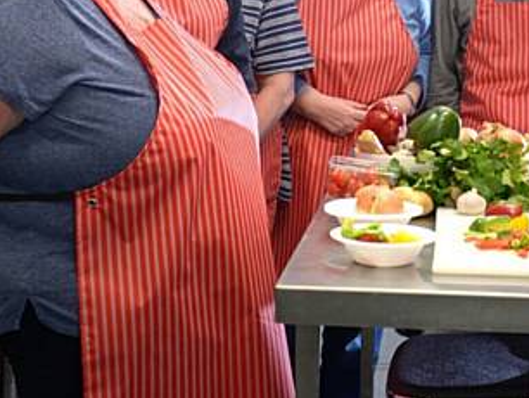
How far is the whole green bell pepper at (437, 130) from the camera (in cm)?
227.3
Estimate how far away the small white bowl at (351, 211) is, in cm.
183.4
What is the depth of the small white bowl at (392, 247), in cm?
157.9
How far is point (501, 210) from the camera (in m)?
1.811
